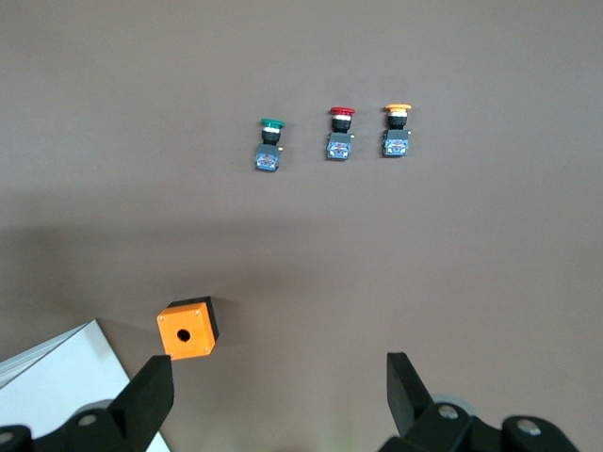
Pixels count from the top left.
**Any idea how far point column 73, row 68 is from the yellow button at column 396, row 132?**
52.1 cm

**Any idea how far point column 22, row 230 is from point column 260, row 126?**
44.8 cm

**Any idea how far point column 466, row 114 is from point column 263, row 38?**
34.4 cm

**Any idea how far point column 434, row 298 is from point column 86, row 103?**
66.6 cm

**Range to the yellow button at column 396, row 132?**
56.2 cm

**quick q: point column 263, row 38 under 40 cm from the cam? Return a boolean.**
False

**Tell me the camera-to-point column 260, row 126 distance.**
58.7 cm

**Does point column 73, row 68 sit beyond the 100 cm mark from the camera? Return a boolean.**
False

